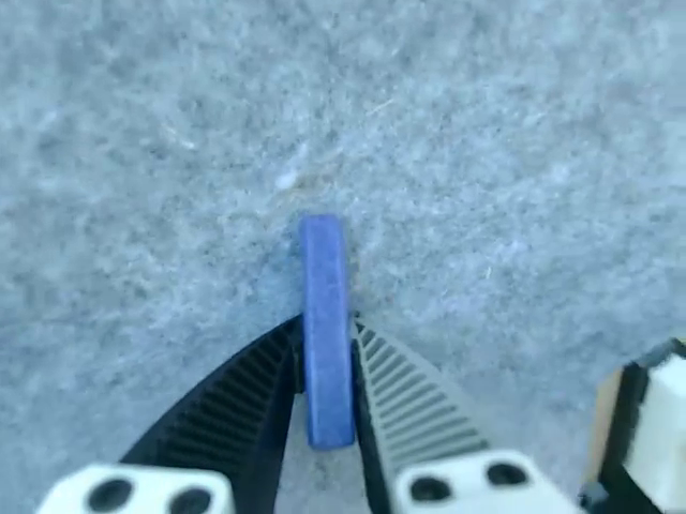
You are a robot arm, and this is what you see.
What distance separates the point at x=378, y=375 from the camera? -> Along the camera's viewing axis, the point at x=378, y=375 is 10.2 centimeters out.
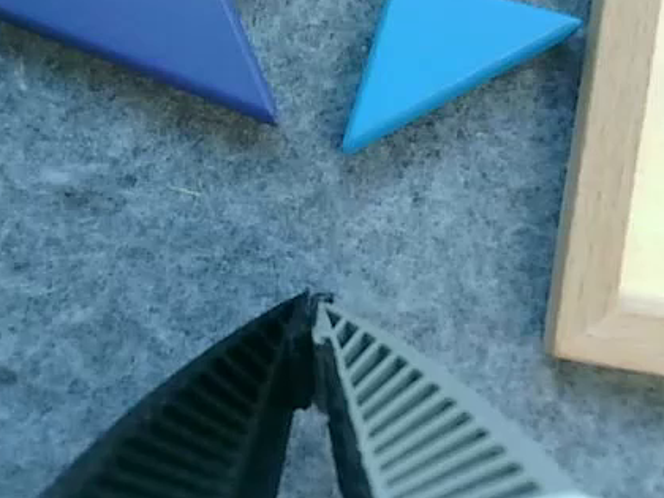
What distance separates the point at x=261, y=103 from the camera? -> Along the camera's viewing axis, the point at x=261, y=103 is 12.6 centimeters out.
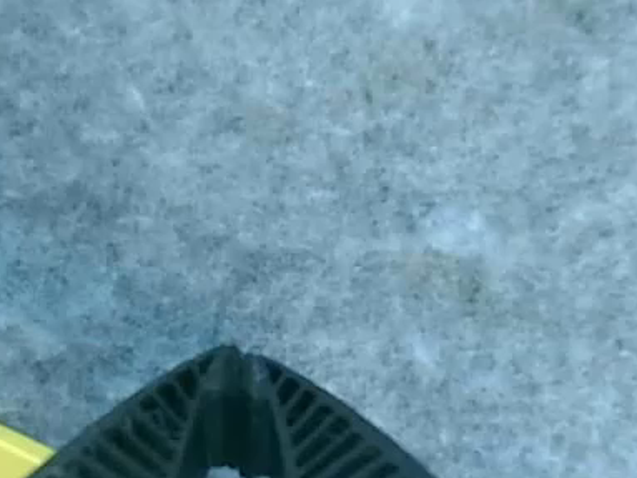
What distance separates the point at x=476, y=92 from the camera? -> Along the camera's viewing axis, the point at x=476, y=92 is 13.7 centimeters out.
